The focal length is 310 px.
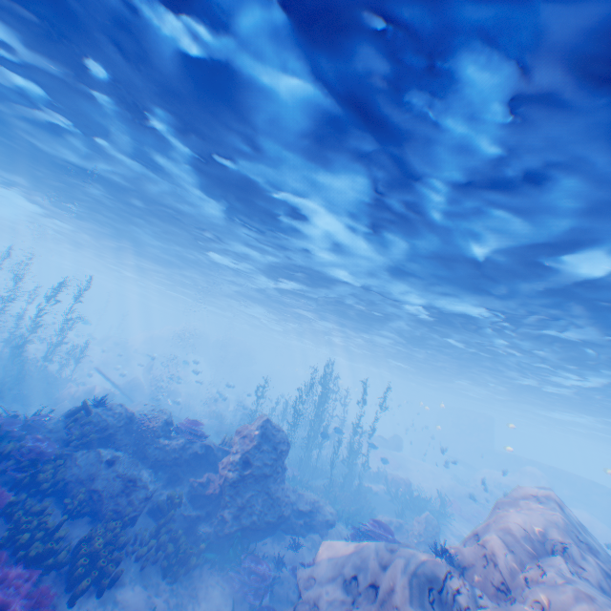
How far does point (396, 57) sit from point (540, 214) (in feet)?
18.9

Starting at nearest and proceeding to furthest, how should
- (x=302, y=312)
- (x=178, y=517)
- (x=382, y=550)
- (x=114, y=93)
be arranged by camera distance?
(x=382, y=550) → (x=114, y=93) → (x=178, y=517) → (x=302, y=312)

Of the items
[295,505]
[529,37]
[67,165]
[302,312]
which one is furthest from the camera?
[302,312]

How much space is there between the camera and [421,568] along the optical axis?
657 cm

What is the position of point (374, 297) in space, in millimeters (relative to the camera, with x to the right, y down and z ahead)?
(4326, -507, 19094)

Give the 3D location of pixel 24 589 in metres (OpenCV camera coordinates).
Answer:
(-5.38, 5.43, 5.84)

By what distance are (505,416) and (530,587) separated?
211 ft

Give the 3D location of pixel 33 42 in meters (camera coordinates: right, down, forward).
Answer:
(-7.55, -7.31, 8.49)

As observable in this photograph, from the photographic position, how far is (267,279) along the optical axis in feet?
75.7

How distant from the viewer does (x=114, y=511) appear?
8.84m

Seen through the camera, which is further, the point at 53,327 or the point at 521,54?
the point at 53,327

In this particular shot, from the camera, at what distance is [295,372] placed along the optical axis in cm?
6312

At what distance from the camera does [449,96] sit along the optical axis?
6.23 meters

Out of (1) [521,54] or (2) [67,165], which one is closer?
(1) [521,54]

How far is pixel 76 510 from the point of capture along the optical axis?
8516mm

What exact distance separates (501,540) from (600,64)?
1082cm

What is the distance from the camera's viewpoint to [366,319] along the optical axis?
24.7 metres

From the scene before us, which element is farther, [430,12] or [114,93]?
[114,93]

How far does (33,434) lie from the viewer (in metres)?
9.09

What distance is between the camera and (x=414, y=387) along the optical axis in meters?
62.1

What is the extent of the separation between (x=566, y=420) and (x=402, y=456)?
23.0m

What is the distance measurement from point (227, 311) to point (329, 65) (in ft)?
142

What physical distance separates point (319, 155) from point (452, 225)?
4.89 m
